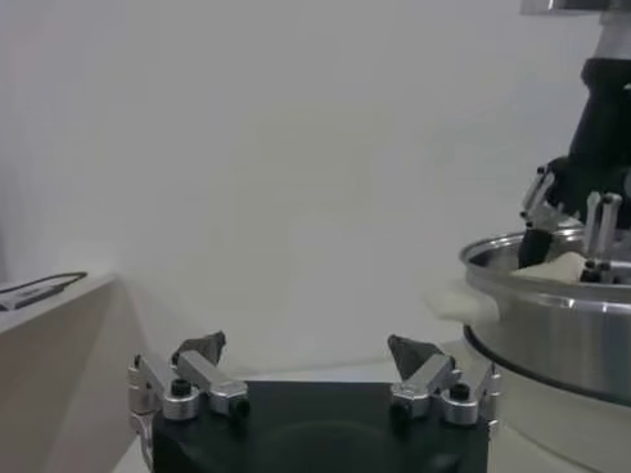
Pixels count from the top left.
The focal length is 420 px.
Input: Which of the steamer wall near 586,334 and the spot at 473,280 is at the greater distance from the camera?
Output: the spot at 473,280
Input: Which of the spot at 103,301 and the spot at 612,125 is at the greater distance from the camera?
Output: the spot at 103,301
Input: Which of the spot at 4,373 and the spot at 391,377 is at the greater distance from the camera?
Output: the spot at 4,373
